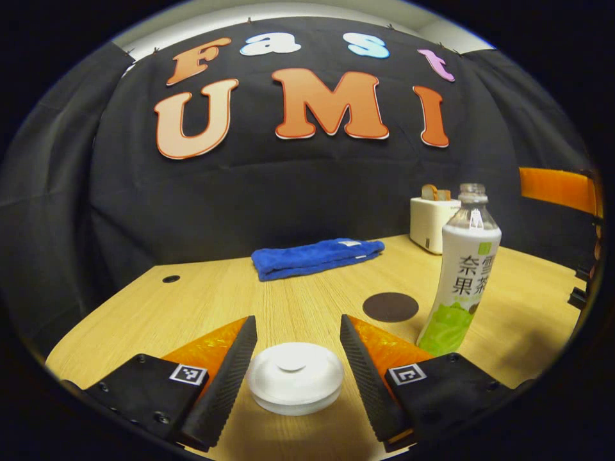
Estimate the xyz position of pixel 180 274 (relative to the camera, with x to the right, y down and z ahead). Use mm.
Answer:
(-416, 165, 579)

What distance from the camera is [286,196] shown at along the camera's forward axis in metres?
0.689

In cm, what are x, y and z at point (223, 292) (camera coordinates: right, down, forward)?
(-21.0, 17.7, 46.8)

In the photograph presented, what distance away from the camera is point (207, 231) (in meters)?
0.679

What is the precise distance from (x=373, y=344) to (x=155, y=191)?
80.3cm

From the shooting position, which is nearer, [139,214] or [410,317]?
[410,317]

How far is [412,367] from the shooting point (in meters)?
0.065

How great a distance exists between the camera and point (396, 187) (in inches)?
28.63

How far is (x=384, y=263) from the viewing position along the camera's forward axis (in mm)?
562

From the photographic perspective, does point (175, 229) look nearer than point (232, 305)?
No

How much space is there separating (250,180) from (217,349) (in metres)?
0.639

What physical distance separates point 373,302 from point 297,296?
0.555 feet

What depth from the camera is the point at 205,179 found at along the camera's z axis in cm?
62.7

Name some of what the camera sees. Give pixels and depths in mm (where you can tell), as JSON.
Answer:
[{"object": "white teacup lid", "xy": [295, 376]}, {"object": "water bottle", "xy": [460, 272]}, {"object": "wooden table", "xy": [193, 307], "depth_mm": 381}, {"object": "dark round coaster", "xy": [390, 307], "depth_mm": 338}]

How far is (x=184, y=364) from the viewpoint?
68mm

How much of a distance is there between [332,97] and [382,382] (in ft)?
2.691

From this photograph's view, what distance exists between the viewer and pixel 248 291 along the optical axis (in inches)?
18.91

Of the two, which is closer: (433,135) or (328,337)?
(328,337)
